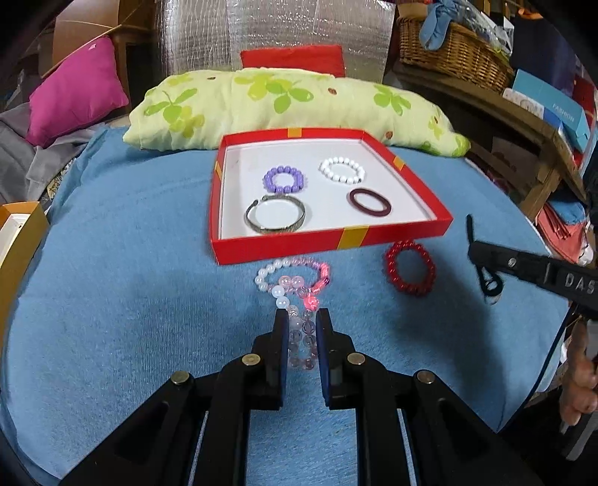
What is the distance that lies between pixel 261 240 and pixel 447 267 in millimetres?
196

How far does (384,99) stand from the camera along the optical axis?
1.202ft

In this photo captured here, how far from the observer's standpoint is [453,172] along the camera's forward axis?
15.86 inches

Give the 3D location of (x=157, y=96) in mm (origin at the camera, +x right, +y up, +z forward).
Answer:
(-287, 324, 312)

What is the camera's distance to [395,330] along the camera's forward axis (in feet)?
0.549

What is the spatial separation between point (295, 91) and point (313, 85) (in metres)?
0.045

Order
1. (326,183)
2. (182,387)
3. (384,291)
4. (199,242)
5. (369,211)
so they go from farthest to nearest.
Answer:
(326,183) > (369,211) > (199,242) > (384,291) > (182,387)

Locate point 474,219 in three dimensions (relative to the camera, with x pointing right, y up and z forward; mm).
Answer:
(279, 59, 285)

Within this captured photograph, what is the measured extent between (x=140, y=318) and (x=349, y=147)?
40.3 cm

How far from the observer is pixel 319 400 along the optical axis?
0.441 ft

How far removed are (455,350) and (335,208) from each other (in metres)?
0.196

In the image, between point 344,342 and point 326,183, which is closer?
point 344,342

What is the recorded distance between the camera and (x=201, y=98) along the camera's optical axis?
314 millimetres

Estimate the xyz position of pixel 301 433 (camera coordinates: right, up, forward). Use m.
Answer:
(0.001, -0.116, 0.119)

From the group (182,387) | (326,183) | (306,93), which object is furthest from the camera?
(306,93)

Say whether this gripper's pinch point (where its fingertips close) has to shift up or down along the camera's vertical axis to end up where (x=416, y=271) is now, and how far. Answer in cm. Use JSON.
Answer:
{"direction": "up", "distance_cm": 2.0}

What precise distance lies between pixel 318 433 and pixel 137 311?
17.3 centimetres

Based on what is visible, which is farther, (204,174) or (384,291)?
(204,174)

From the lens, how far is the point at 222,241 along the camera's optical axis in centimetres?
17.9

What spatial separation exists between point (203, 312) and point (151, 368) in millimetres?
64

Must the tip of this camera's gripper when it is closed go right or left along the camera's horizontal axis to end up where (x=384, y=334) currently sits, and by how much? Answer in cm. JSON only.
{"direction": "right", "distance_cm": 6.8}

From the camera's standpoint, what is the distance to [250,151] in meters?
0.347

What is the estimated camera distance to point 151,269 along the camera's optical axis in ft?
0.622

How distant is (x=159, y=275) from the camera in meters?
0.186

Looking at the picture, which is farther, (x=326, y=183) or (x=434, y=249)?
(x=326, y=183)

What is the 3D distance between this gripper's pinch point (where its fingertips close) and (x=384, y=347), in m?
0.080

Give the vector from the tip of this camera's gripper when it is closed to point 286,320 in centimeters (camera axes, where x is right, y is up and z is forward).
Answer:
(-0.6, 0.3, -1.8)
